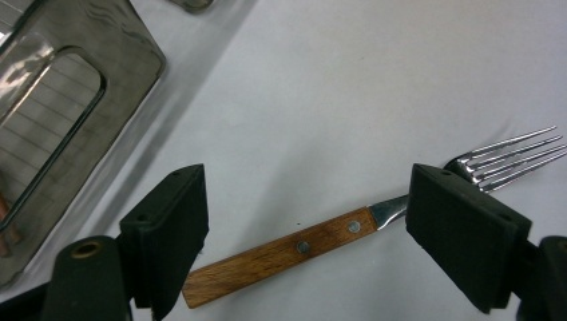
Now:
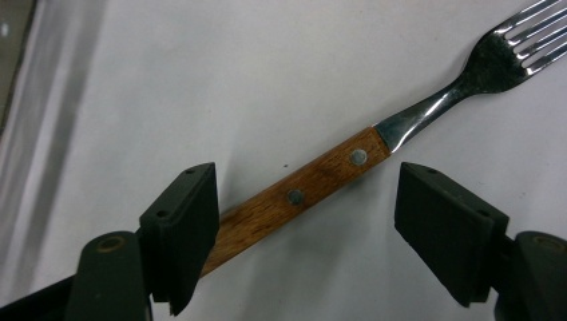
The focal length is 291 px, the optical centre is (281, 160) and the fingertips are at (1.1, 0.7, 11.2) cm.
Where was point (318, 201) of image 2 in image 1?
[320, 253]
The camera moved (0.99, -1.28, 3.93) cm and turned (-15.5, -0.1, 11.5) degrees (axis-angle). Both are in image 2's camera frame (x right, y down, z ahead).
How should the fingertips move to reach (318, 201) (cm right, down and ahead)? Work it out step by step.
In image 1: (320, 253)
Lens distortion: small
With the camera's turn undone = (320, 253) rotated by (15.5, 0.1, -11.5) degrees = (328, 163)
Shift in y = 163 - 201 = -38 px
Pixels from centre = 163 - 160 = 3 px
Depth = (focal length · move down - pixels from centre · move ahead) / shift = (291 · (-1.28) - 3 · 3.93) / (-38) = (-372.48 - 11.79) / (-38) = -384.27 / (-38) = 10.1 cm
Right of the camera = (x - centre x) · depth / focal length = (318 - 281) · 10.1 / 291 = 1.3 cm
Down from the camera = (y - centre y) · depth / focal length = (201 - 160) · 10.1 / 291 = 1.4 cm
Offset = (right, down, depth) - fingertips = (1.3, 1.4, 10.1) - (1.1, 0.7, 11.2) = (0.2, 0.7, -1.1) cm
Would the fingertips close on that exact spot? yes
